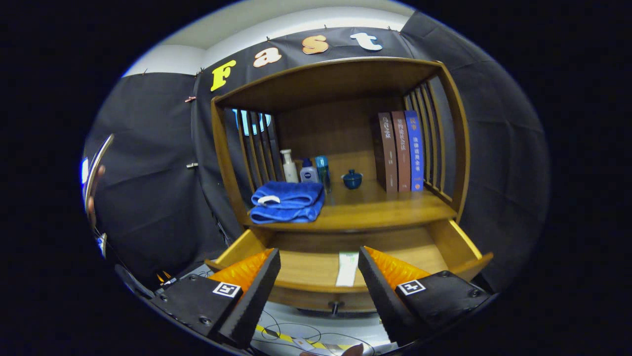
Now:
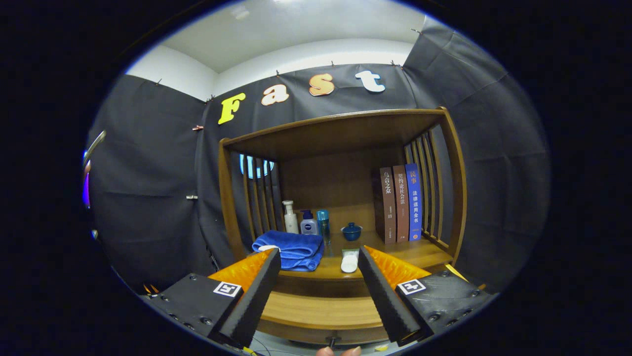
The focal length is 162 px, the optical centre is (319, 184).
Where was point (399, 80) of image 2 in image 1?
[396, 42]
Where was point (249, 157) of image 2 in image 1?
[243, 112]
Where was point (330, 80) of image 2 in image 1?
[323, 40]
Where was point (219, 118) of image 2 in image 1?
[211, 86]
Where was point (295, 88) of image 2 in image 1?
[288, 49]
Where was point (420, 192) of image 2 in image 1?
[421, 140]
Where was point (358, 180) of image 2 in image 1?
[357, 129]
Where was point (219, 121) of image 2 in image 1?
[211, 89]
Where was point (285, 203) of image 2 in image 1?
[283, 153]
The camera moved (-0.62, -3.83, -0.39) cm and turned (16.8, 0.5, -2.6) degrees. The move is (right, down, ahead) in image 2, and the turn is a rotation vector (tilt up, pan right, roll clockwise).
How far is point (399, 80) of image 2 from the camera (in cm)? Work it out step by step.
In image 1: (396, 42)
Lens distortion: too large to triangulate
Estimated depth ≈ 93.4 cm
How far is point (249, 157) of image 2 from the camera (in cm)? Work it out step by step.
In image 1: (243, 112)
Lens distortion: too large to triangulate
Estimated depth ≈ 49.3 cm
